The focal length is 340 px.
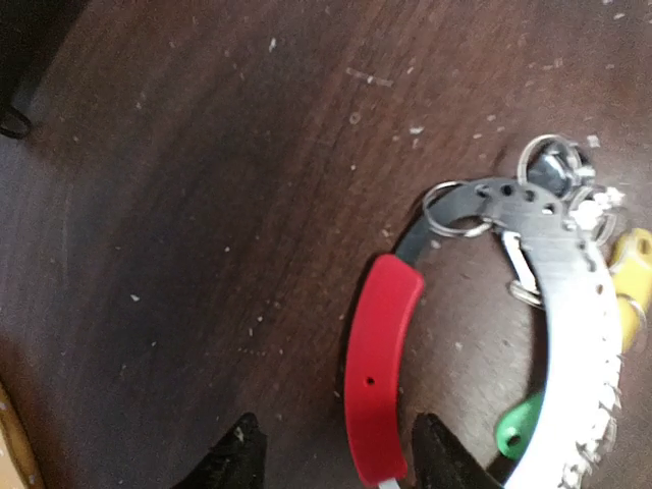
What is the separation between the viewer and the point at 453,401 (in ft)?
0.348

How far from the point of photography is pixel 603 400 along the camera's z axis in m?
0.088

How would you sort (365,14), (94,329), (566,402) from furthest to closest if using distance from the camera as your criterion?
(94,329)
(365,14)
(566,402)

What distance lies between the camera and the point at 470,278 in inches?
4.19

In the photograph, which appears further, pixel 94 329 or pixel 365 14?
pixel 94 329

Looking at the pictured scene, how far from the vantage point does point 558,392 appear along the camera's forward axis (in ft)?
0.302

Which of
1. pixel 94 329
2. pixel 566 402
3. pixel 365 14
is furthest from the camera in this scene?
pixel 94 329

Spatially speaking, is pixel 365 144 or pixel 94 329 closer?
pixel 365 144

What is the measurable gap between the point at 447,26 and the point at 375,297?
0.107m

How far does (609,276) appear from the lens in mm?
93

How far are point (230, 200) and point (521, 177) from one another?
104 mm

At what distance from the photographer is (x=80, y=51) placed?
0.481ft

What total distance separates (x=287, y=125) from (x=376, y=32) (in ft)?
0.171

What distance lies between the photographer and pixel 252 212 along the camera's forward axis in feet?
0.396

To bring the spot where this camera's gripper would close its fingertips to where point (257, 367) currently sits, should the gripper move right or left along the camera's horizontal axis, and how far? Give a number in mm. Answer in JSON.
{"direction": "left", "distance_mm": 30}

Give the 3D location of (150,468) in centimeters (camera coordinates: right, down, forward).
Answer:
(-9.1, 10.5, 12.9)

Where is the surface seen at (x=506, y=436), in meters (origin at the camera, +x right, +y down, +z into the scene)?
(0.061, 0.065, 0.101)

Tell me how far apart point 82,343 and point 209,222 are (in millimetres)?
100

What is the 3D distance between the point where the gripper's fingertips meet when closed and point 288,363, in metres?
0.033

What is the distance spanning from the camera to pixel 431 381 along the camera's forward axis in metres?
0.108

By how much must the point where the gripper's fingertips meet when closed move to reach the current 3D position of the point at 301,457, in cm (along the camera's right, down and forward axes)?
(-1.4, 2.6, 2.2)

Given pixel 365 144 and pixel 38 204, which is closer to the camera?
pixel 365 144

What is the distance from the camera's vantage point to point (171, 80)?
0.427 feet

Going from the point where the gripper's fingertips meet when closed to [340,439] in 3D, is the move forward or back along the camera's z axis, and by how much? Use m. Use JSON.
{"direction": "forward", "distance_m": 0.020}

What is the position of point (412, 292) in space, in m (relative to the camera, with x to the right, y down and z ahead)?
(0.024, 0.012, 0.106)

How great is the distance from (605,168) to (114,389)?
0.757ft

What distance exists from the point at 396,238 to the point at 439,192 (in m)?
0.021
